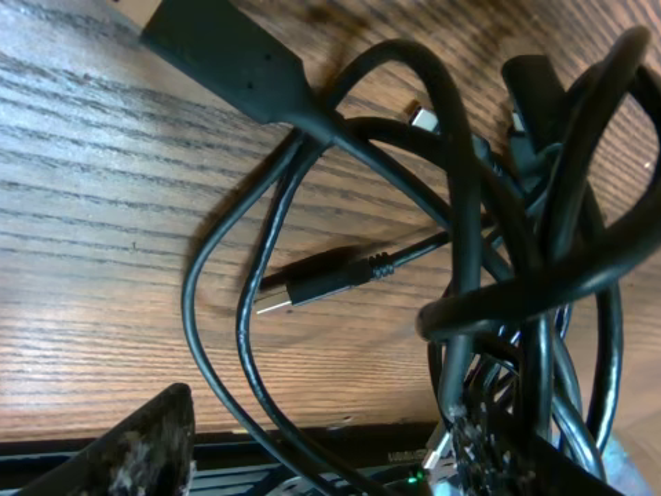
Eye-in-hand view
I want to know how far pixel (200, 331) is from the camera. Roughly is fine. Pixel (200, 331) sits about 17 centimeters away.
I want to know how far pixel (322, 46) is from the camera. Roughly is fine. Pixel (322, 46) sits about 10 centimeters away.
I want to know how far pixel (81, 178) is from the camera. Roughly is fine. Pixel (81, 178) sits about 11 centimeters away.
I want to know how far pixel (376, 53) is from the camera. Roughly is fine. Pixel (376, 53) sits about 10 centimeters away.
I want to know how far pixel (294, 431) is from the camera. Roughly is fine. Pixel (294, 431) sits about 20 centimeters away.
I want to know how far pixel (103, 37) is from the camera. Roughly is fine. Pixel (103, 37) sits about 8 centimeters away.
